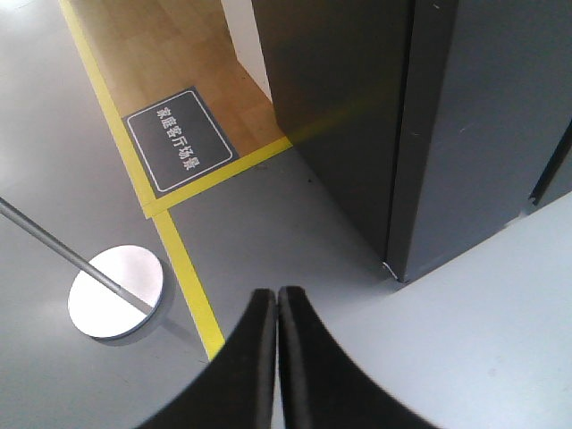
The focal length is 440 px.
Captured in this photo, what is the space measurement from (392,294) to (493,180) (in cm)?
39.3

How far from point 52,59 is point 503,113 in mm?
1906

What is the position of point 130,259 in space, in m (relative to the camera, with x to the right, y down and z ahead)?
(-0.424, 0.192, 1.296)

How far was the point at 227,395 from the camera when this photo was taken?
0.262 ft

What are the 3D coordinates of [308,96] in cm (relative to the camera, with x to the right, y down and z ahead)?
(7.9, -23.1, 106.2)

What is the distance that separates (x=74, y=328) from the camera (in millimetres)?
1243

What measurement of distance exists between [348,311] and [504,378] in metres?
0.37

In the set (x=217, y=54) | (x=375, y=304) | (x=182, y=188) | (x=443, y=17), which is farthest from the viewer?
(x=217, y=54)

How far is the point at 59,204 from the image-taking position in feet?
4.96

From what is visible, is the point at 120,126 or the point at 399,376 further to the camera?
the point at 120,126

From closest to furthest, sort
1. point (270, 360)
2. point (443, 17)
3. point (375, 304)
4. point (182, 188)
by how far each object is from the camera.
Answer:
point (270, 360)
point (443, 17)
point (375, 304)
point (182, 188)

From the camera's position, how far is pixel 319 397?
3.03 inches

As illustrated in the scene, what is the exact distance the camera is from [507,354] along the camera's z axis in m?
1.01

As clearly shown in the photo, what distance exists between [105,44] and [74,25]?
0.26 meters

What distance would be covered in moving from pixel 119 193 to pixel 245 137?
462 millimetres

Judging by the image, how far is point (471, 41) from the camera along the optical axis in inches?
22.02

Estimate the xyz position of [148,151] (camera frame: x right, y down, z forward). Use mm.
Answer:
(-447, -149, 1568)

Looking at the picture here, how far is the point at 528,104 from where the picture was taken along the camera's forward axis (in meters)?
0.74

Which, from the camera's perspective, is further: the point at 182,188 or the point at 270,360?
the point at 182,188

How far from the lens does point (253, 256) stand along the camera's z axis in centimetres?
126.1

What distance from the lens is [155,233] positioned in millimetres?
1373

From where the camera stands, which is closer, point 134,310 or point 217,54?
point 134,310

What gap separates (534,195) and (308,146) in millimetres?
601
